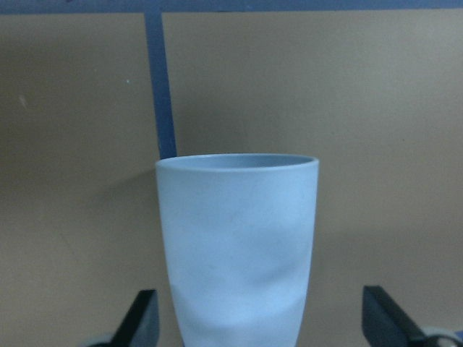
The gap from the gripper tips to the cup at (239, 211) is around 1.8 inches.
